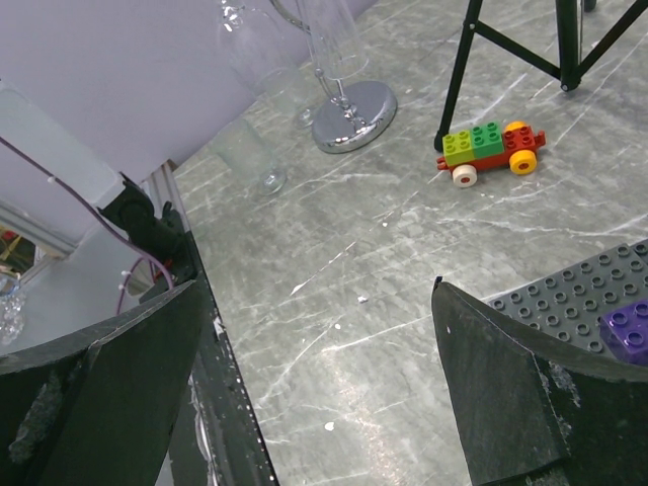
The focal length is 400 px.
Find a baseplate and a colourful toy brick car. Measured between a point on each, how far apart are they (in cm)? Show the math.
Baseplate: at (563, 304), depth ≈ 34.3 cm
Colourful toy brick car: at (482, 147), depth ≈ 44.2 cm
Offset in the image plane ≈ 16.3 cm
Depth offset = 44.2 - 34.3 = 9.9 cm
Distance = sqrt(offset in the image plane^2 + depth offset^2) = sqrt(16.3^2 + 9.9^2) = 19.1 cm
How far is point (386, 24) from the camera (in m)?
0.79
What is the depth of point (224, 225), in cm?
67.1
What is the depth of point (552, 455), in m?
0.07
